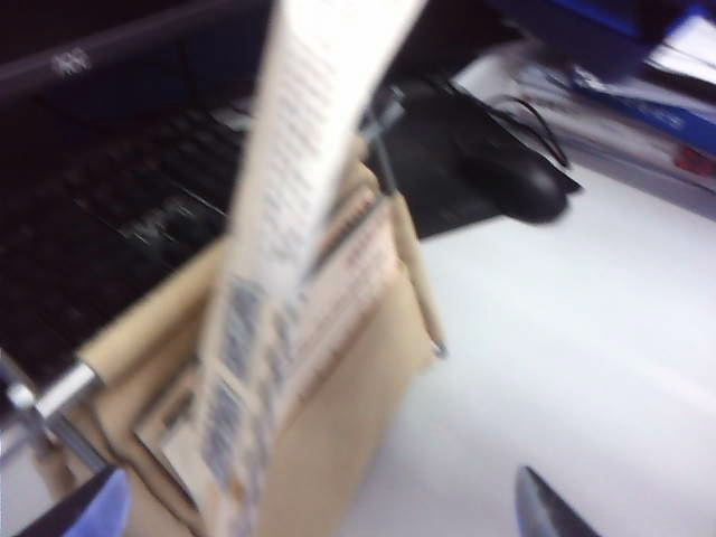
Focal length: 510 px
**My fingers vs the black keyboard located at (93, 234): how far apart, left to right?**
178mm left

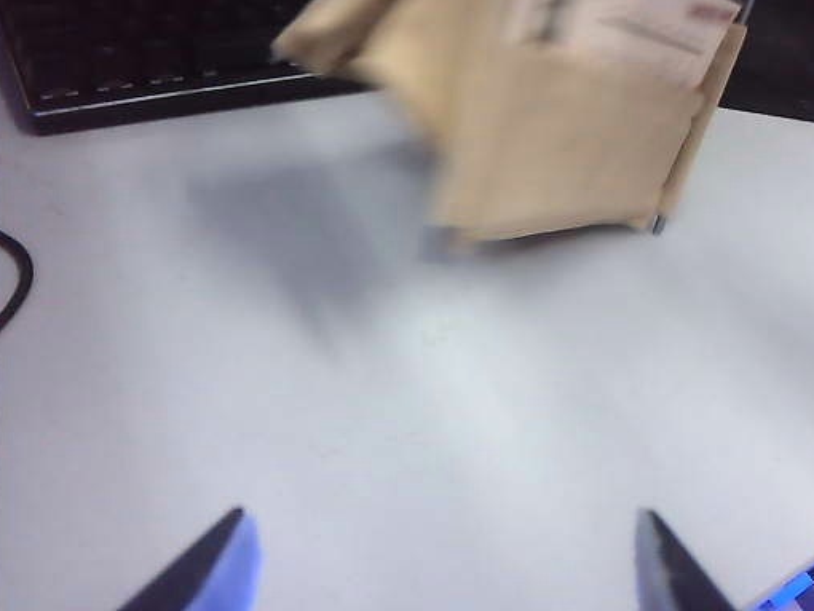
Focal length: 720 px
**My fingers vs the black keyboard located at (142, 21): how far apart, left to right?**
181mm left

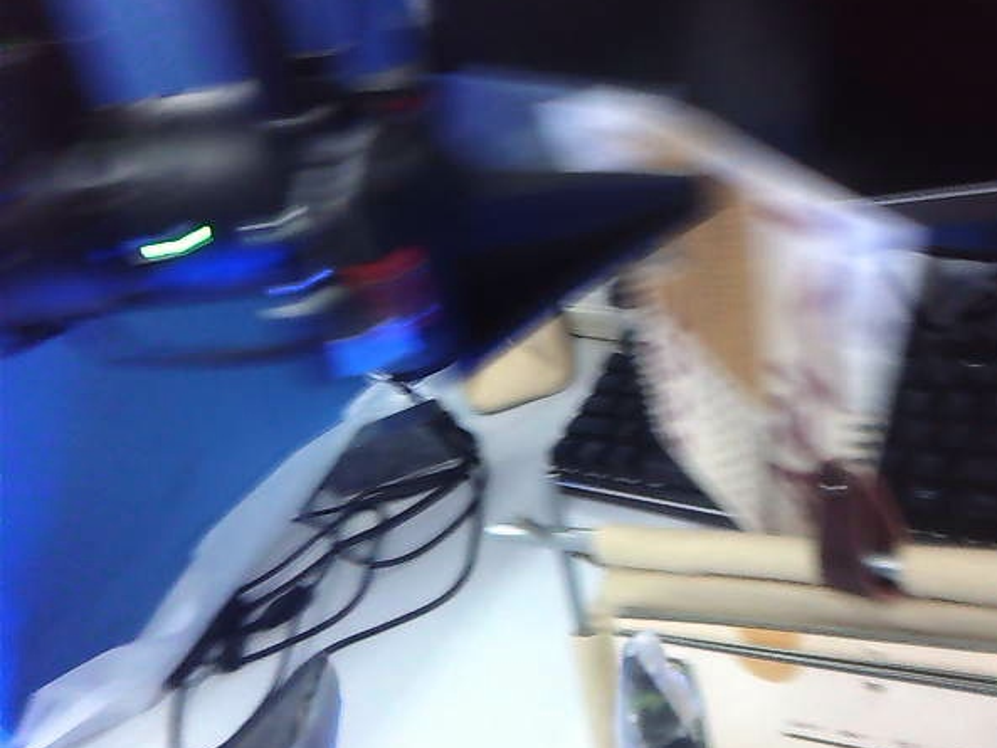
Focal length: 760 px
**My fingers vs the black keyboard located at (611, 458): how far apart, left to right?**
41mm right

